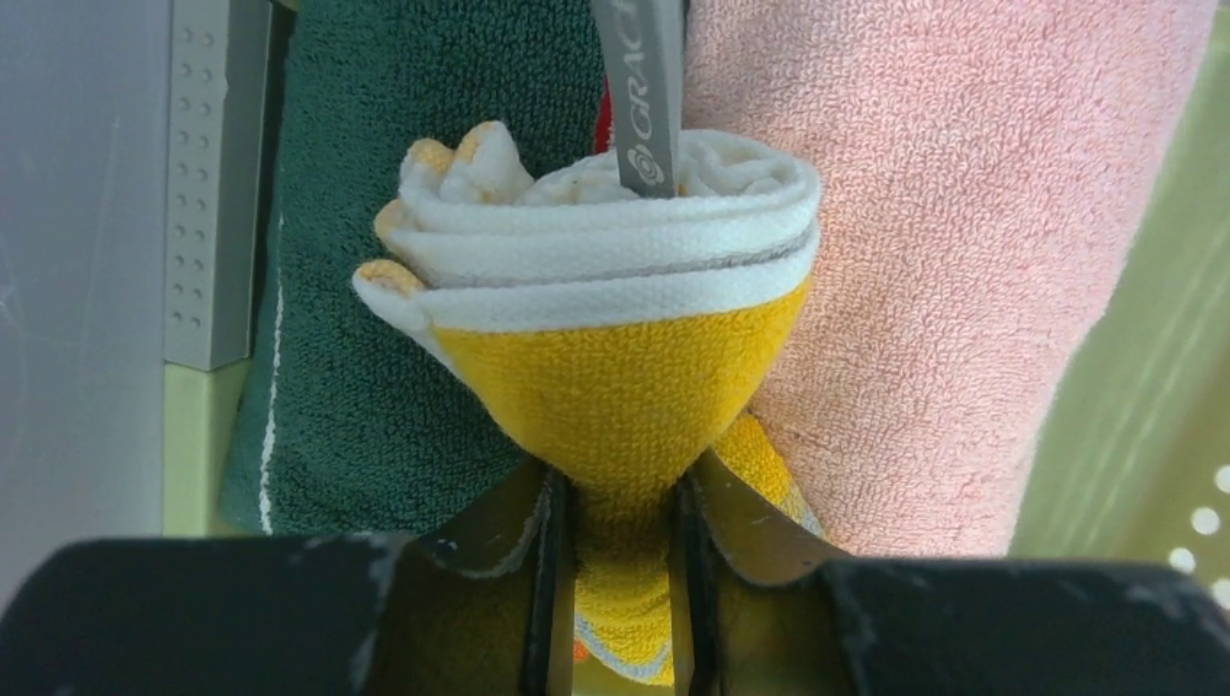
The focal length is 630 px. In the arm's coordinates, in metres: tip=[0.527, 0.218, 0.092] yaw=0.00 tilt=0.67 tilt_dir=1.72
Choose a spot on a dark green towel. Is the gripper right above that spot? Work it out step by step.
Dark green towel: at (363, 406)
Going straight down, the gripper lands at: (625, 429)
Gap right in the picture ≈ -0.062 m
Gap up in the picture ≈ 0.005 m
Picture right, in the arm's axes = (cos(yaw), sin(yaw)) = (cos(0.00), sin(0.00)) = (1.000, 0.000)
Picture up, in the arm's axes = (-sin(yaw), cos(yaw)) = (0.000, 1.000)
Move = gap right × picture right + gap up × picture up = -0.062 × (1.000, 0.000) + 0.005 × (0.000, 1.000) = (-0.062, 0.005) m
Goal = tip + move = (0.527, 0.218) + (-0.062, 0.005) = (0.465, 0.223) m
Length of the move = √((-0.062)² + 0.005²) = 0.062 m
Lined up (within 0.02 m)? 0.062 ≥ 0.02, so no
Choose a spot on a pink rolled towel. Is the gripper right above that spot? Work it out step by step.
Pink rolled towel: at (943, 260)
Going straight down, the gripper lands at: (625, 429)
Gap right in the picture ≈ 0.062 m
Gap up in the picture ≈ 0.042 m
Picture right, in the arm's axes = (cos(yaw), sin(yaw)) = (cos(0.00), sin(0.00)) = (1.000, 0.000)
Picture up, in the arm's axes = (-sin(yaw), cos(yaw)) = (0.000, 1.000)
Move = gap right × picture right + gap up × picture up = 0.062 × (1.000, 0.000) + 0.042 × (0.000, 1.000) = (0.062, 0.042) m
Goal = tip + move = (0.527, 0.218) + (0.062, 0.042) = (0.589, 0.260) m
Length of the move = √(0.062² + 0.042²) = 0.075 m
Lined up (within 0.02 m)? 0.075 ≥ 0.02, so no
